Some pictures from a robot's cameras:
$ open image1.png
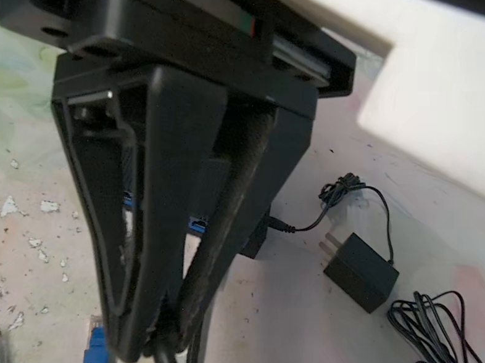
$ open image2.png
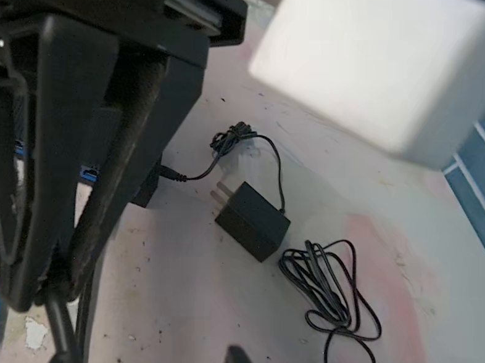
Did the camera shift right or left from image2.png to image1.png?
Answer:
left
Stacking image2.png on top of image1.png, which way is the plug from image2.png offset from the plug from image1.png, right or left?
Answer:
left
